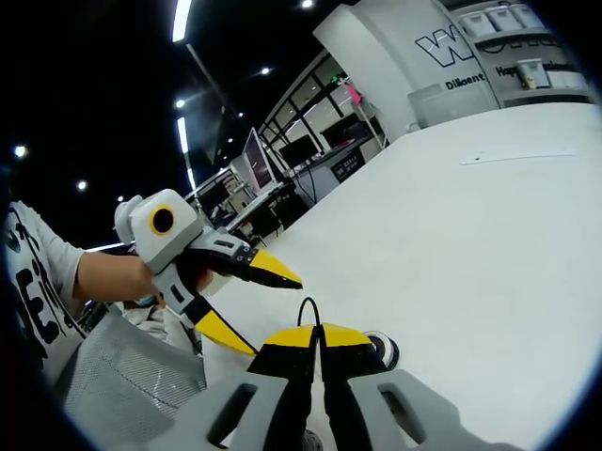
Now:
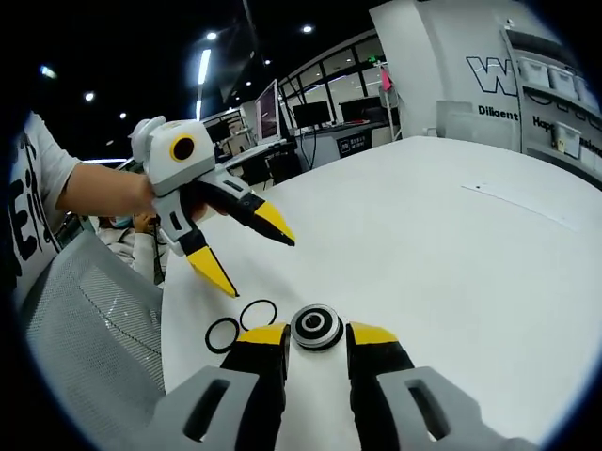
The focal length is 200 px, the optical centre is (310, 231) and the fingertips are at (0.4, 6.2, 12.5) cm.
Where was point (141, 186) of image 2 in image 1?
[140, 267]
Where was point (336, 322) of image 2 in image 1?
[388, 344]
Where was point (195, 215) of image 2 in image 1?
[200, 283]
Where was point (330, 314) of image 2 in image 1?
[380, 338]
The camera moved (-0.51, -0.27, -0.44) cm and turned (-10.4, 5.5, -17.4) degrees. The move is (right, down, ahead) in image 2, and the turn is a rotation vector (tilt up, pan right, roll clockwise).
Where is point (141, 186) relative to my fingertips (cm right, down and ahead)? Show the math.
Same point in image 1: (140, 267)
Lens distortion: too large to triangulate
Estimated depth ≈ 16.7 cm
Right of the camera ≈ -19.7 cm
Down from the camera ≈ -5.3 cm
From the fingertips = (right, down, depth) − fingertips = (-19.7, -5.3, 16.7) − (0.4, 6.2, 12.5) = (-20.1, -11.5, 4.2) cm
Would the fingertips close on that exact spot? no
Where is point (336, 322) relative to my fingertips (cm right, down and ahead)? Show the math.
Same point in image 1: (388, 344)
Lens distortion: too large to triangulate
Estimated depth ≈ 15.0 cm
Right of the camera ≈ 2.1 cm
Down from the camera ≈ 7.5 cm
From the fingertips = (right, down, depth) − fingertips = (2.1, 7.5, 15.0) − (0.4, 6.2, 12.5) = (1.7, 1.3, 2.5) cm
Would the fingertips close on that exact spot? no
